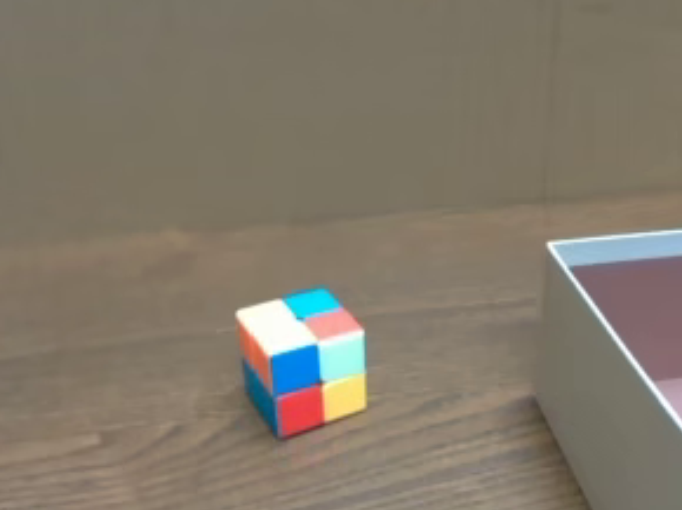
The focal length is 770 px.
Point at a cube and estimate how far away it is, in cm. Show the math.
Pixel: (299, 332)
Edges: (286, 298), (324, 424)
Size in pixels = sqrt((324 - 286)^2 + (424 - 298)^2) = 132 px
True size: about 6.7 cm
Distance from the camera = focal length * true size / size in pixels = 770 * 6.7 / 132 = 39.1 cm
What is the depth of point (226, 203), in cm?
59.5
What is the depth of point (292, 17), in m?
0.539
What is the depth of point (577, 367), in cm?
33.8
